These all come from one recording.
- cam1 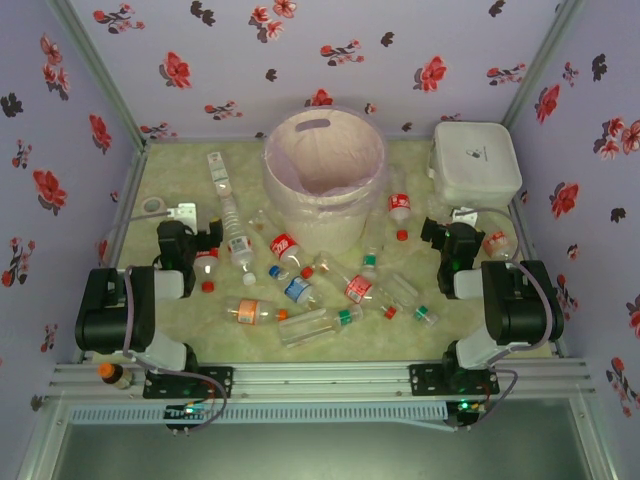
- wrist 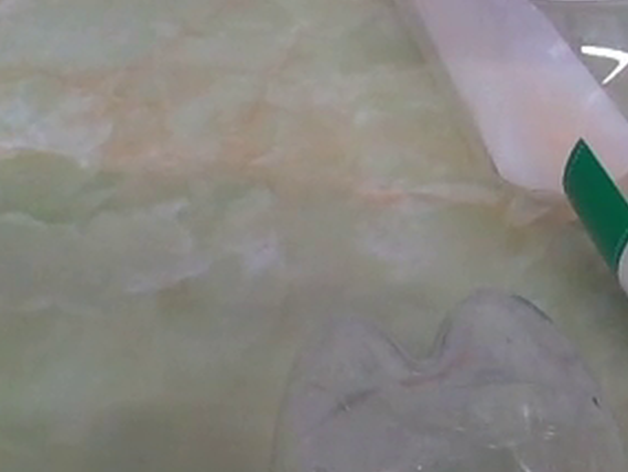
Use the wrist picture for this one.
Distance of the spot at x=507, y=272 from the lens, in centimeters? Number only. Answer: 21.3
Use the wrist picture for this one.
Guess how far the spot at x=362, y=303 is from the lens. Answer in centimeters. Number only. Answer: 21.1
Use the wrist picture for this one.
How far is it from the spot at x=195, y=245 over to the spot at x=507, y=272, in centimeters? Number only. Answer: 8.1
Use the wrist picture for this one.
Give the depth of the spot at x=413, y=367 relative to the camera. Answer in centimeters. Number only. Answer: 19.6
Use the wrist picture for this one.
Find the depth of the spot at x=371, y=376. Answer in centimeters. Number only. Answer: 19.5
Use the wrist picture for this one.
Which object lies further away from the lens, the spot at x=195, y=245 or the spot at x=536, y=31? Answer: spot at x=195, y=245
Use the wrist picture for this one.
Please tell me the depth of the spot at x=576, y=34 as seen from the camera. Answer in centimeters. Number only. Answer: 18.5
